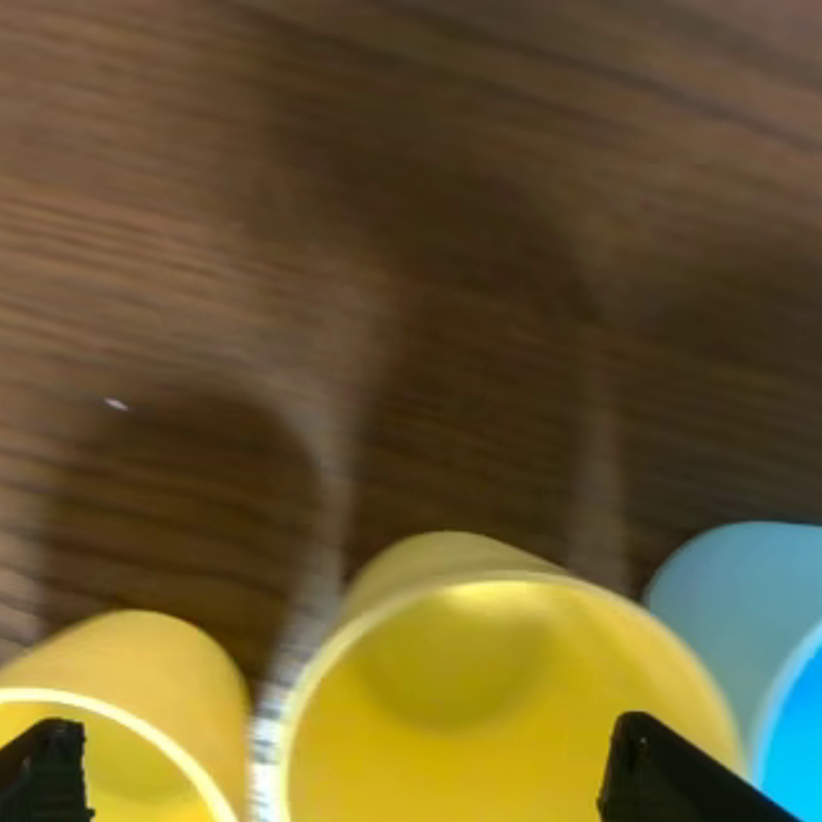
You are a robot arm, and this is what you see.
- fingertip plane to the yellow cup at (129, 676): 5 centimetres
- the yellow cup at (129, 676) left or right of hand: left
